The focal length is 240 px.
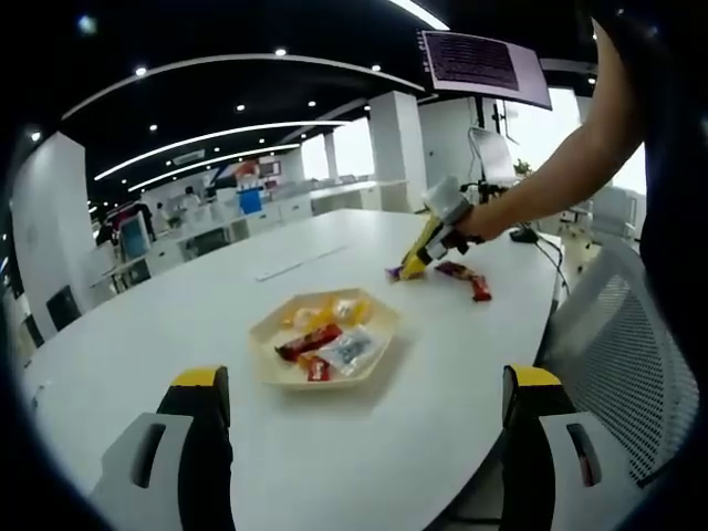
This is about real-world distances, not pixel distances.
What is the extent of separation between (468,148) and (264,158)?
5.060 meters

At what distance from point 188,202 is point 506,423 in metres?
6.368

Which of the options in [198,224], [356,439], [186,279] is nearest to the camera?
[356,439]

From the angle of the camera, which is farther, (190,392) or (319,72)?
(319,72)

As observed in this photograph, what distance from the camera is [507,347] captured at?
25.5cm

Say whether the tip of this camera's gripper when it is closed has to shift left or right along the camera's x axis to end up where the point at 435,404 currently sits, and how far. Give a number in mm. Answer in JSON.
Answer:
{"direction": "right", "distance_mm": 77}

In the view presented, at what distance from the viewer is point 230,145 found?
5.137 m

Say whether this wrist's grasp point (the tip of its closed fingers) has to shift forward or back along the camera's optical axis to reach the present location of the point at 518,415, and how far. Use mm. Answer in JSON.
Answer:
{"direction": "back", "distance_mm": 61}

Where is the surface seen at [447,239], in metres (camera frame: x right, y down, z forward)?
(0.151, -0.053, 0.403)

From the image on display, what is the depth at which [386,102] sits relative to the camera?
3.759 metres

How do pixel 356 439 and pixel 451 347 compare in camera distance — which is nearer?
pixel 356 439

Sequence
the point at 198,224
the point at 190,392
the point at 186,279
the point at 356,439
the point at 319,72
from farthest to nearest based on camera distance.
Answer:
the point at 319,72 > the point at 198,224 > the point at 186,279 > the point at 356,439 > the point at 190,392

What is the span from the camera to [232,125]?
3931mm

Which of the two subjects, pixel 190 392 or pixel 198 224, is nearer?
pixel 190 392

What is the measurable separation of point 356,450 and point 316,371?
105 millimetres

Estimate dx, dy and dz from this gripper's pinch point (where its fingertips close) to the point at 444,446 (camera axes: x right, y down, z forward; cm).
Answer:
(7.6, 11.2, 3.4)

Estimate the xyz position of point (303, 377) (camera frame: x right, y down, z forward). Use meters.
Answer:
(-0.071, 0.130, 0.250)

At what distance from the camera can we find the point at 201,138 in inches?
138.48

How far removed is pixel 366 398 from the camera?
0.227 m

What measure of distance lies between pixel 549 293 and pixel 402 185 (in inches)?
162.91

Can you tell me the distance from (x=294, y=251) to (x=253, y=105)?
4.473m

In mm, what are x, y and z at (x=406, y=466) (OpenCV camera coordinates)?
(37, 172, 147)

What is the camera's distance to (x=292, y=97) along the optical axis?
11.586 ft

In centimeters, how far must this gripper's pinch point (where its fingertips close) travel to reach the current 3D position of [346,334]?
18.3

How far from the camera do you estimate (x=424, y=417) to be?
0.194m

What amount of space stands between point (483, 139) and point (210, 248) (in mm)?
3409

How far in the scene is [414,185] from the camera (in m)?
4.345
